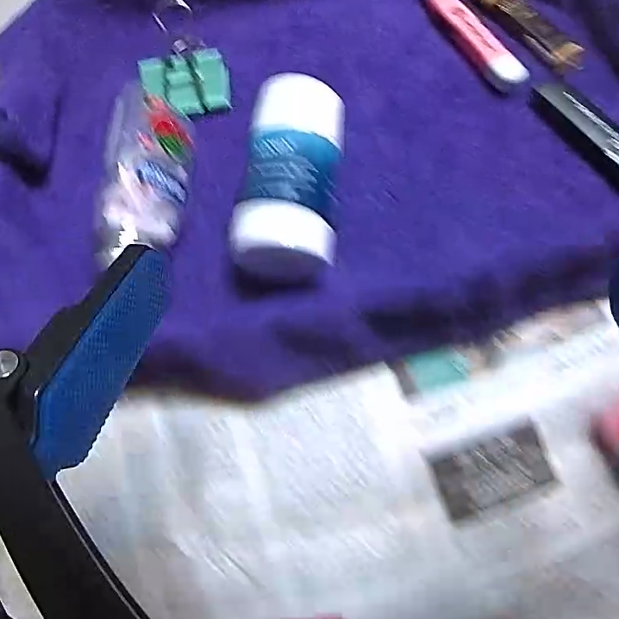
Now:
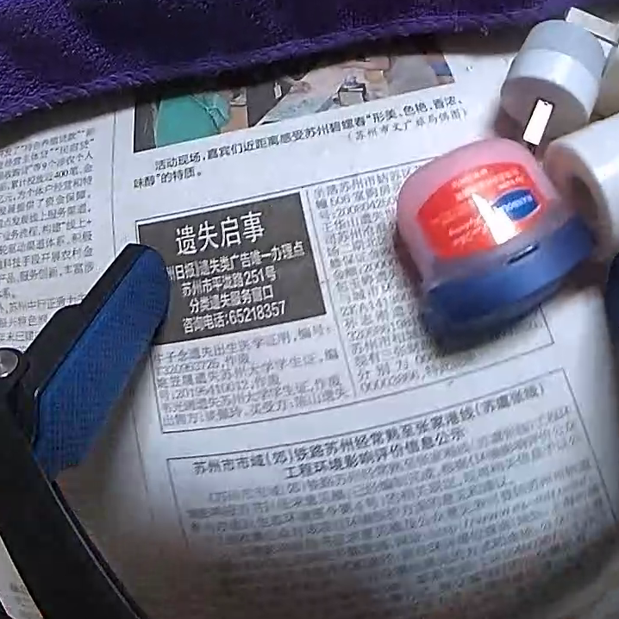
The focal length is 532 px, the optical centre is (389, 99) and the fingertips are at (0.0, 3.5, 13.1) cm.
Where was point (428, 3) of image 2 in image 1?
[598, 277]
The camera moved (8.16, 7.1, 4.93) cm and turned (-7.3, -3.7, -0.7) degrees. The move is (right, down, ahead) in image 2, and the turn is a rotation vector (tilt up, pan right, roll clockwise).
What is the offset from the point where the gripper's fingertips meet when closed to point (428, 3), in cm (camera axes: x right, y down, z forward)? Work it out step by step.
Same point in image 1: (598, 277)
Lens distortion: too large to triangulate
Estimated depth ≈ 13.7 cm
Right of the camera = (x - centre x) × depth / focal length = (428 - 389) × 13.7 / 532 = 1.0 cm
Down from the camera = (y - centre y) × depth / focal length = (3 - 99) × 13.7 / 532 = -2.5 cm
From the fingertips = (right, down, depth) - fingertips = (1.0, -2.5, 13.7) - (0.0, 3.5, 13.1) = (1.0, -6.0, 0.6) cm
Would closing now pinch that exact spot? no
